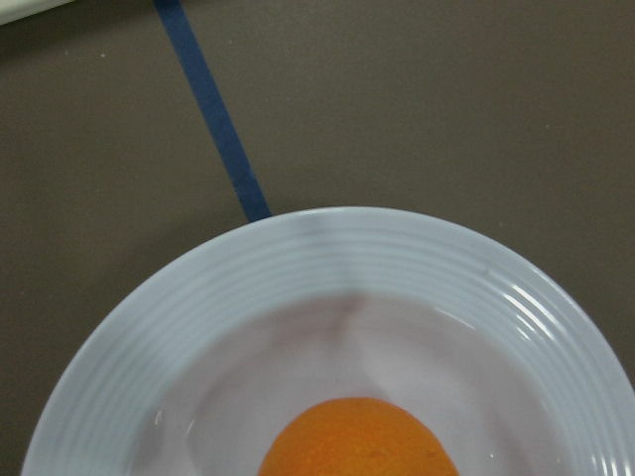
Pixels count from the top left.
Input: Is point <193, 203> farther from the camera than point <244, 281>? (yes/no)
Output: yes
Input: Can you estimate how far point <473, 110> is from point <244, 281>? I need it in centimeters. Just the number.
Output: 12.6
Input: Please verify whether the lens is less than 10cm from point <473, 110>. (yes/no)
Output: no
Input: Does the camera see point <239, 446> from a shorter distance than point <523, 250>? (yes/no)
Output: yes
